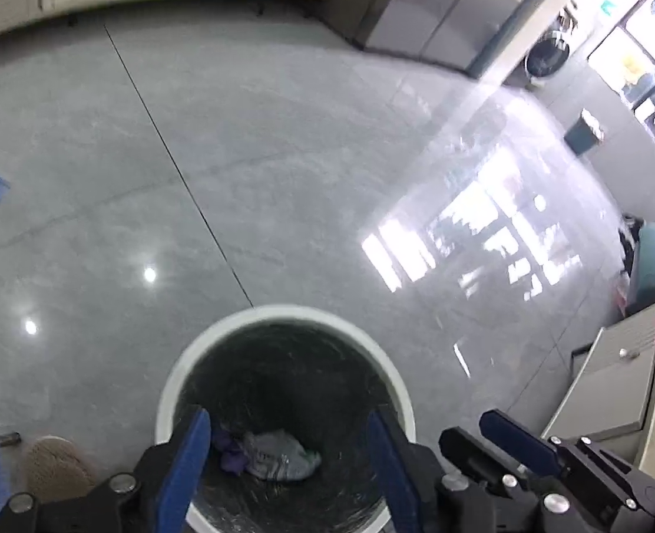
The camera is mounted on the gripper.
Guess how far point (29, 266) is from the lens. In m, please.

0.489 meters

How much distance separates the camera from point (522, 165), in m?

1.558 meters

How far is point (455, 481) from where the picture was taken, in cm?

7.3 centimeters

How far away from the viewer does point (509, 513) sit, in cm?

6.5 centimeters

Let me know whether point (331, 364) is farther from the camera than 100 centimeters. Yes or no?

No

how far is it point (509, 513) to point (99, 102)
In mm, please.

1052 millimeters

